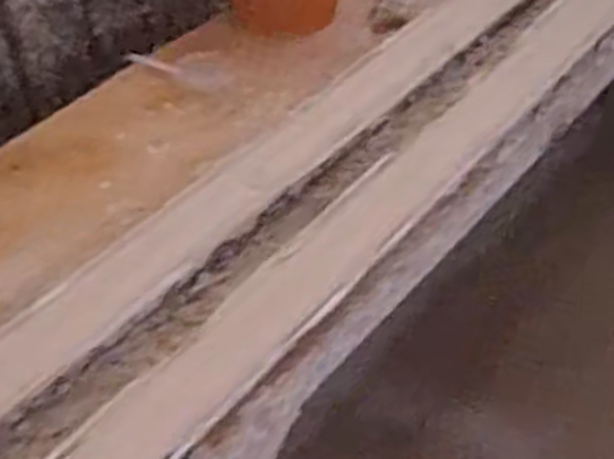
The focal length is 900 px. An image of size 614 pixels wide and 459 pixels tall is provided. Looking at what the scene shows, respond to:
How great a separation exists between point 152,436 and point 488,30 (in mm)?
945

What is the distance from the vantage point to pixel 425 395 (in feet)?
6.926

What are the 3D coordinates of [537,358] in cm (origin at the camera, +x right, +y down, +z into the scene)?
(53.3, 29.9, 209.6)

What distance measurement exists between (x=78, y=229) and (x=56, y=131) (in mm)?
172

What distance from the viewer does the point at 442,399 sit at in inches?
83.03

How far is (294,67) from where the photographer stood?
143.3 cm

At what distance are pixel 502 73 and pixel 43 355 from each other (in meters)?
0.784

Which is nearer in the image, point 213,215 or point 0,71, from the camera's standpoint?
point 213,215

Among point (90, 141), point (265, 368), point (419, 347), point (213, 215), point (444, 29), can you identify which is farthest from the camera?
point (419, 347)

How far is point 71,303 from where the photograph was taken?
1050 millimetres

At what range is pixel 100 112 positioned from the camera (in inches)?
53.05

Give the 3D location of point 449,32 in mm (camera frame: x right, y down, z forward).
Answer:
(229, -318, 1454)

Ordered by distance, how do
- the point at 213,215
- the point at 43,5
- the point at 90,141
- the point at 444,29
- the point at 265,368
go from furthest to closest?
the point at 43,5 > the point at 444,29 > the point at 90,141 > the point at 213,215 > the point at 265,368

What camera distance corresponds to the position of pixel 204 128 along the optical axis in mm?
1320

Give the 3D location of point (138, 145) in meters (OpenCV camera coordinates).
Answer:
(-0.246, -0.122, 1.306)

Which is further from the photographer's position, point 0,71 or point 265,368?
point 0,71

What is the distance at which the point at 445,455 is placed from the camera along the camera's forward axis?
2.042m

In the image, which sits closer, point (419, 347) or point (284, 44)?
point (284, 44)

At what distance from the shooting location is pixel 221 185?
115.4 cm

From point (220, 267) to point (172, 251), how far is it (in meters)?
0.069

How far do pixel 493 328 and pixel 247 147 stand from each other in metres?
1.064

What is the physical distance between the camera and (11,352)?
1.017 metres

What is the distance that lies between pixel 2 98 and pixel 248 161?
2.964 feet
